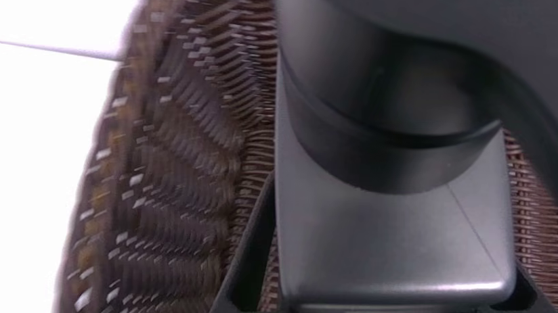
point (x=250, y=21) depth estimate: 21.5 centimetres
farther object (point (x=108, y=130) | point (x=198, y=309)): point (x=198, y=309)
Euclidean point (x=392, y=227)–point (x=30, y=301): 27.7 centimetres
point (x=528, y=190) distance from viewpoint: 25.3 centimetres
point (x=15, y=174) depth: 30.5 centimetres
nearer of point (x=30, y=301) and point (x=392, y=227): point (x=392, y=227)
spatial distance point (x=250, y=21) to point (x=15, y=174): 19.8 centimetres
